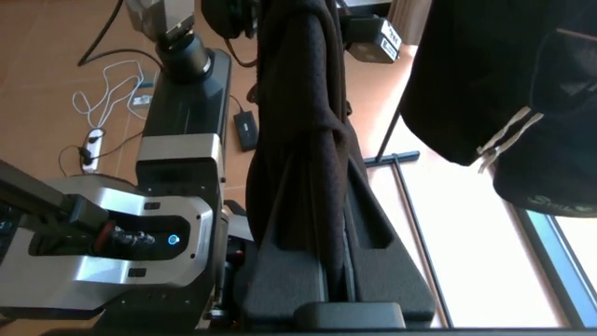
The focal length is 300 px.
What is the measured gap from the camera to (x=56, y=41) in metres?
2.03

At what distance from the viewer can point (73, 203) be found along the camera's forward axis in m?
0.35

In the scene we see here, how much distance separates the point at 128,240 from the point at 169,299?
0.11 m

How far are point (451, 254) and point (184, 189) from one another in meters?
1.11

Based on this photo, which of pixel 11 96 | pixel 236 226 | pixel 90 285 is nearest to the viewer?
pixel 90 285

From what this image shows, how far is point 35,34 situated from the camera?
82.08 inches

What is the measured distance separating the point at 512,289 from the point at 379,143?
80.5 cm

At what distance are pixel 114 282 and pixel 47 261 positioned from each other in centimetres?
9.0

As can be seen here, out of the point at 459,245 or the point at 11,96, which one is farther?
the point at 11,96

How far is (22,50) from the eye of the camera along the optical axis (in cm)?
201.2

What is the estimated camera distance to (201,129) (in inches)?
21.30

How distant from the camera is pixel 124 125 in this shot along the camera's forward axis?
1650 millimetres

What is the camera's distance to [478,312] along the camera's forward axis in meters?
1.10

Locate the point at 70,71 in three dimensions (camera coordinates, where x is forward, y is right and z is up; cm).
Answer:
(187.9, -146.3, 62.5)

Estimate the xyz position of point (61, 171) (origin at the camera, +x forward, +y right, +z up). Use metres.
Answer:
(1.529, -1.238, -0.011)

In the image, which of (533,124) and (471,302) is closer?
(533,124)

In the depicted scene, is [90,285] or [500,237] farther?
[500,237]

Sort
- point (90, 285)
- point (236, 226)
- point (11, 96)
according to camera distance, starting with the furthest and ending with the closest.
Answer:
1. point (11, 96)
2. point (236, 226)
3. point (90, 285)

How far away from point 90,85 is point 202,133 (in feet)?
5.71

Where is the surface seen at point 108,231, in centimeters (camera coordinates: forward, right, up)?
(38.9, -25.0, -8.1)

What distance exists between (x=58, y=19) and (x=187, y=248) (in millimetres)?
2620

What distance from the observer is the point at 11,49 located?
2027 mm

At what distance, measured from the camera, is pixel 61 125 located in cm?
168.2
